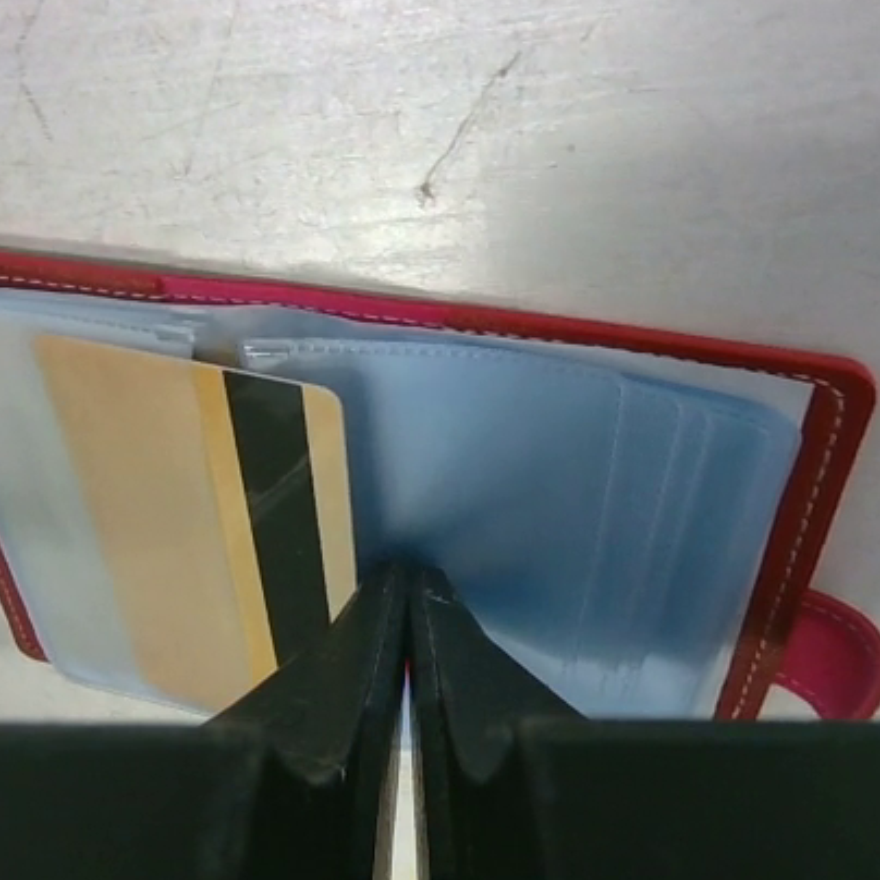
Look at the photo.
Operator: What is the vector from the point where the gripper's fingertips close together to the thin gold-tan credit card? Camera axes: x right, y down, z forward. Unit: mm.
Robot: (-32, -19, -7)
